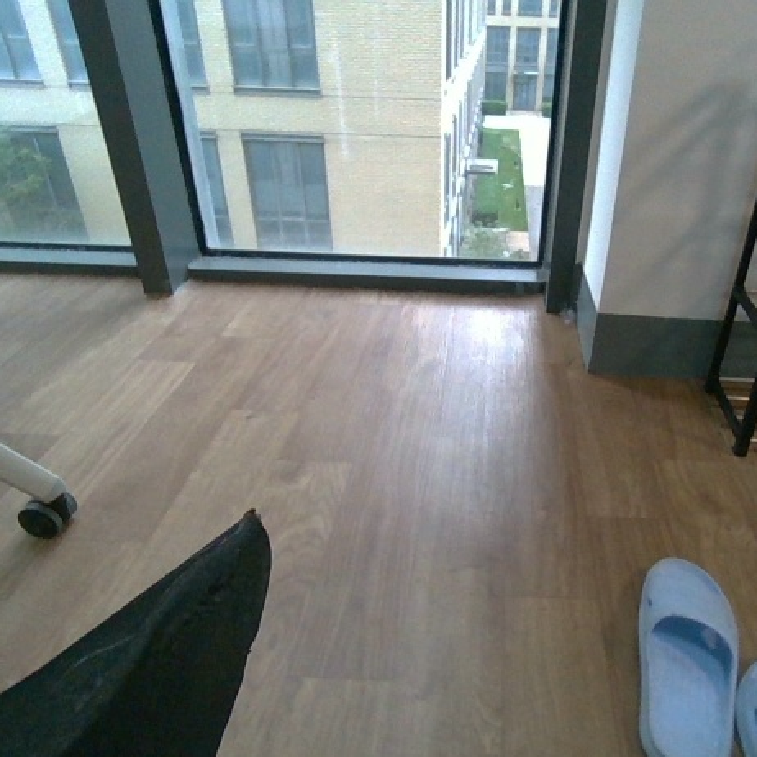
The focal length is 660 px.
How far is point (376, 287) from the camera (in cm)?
145.2
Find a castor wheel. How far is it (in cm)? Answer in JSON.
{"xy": [43, 516], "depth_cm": 77.6}
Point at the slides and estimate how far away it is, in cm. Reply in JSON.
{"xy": [689, 664], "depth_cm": 61.2}
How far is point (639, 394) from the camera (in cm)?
105.5
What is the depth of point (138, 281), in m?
1.546
